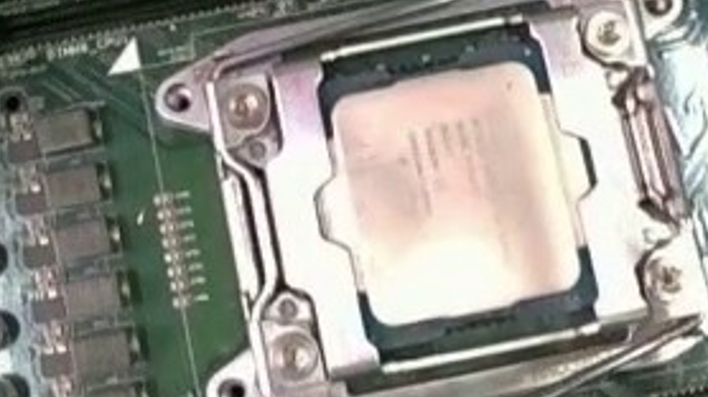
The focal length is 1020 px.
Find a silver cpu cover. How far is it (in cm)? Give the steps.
Location: (421, 194)
Edges: (232, 235), (679, 157)
Apparent span = √((679 - 232)² + (235 - 157)²) = 454 px
Physical span ≈ 8.3 cm
Distance = focal length × physical span / apparent span = 1020 × 8.3 / 454 = 18.6 cm
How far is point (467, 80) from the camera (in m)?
0.186
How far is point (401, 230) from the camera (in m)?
0.182
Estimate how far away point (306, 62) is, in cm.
19.0
